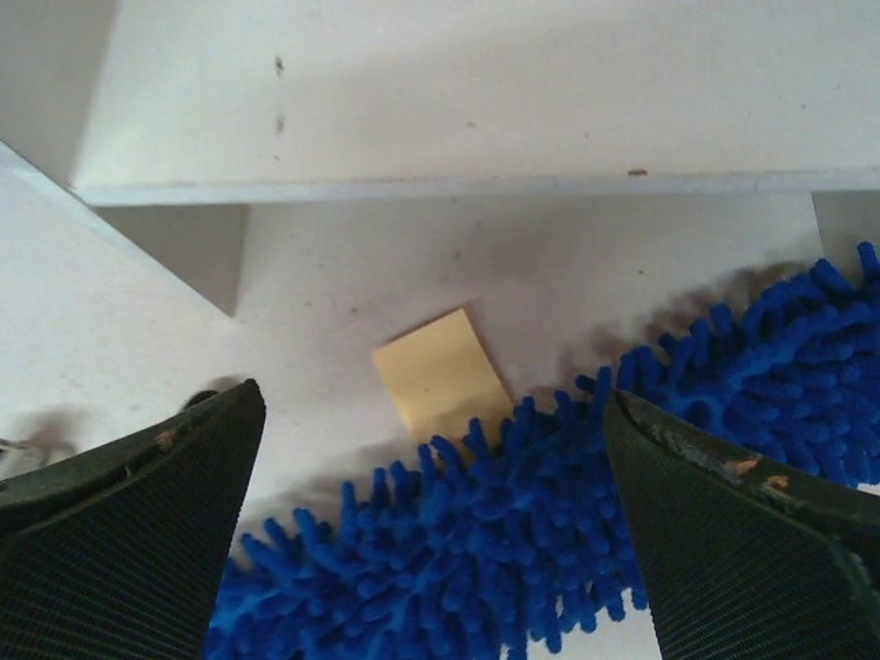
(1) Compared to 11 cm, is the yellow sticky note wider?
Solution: No
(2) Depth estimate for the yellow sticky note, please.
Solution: Roughly 27 cm
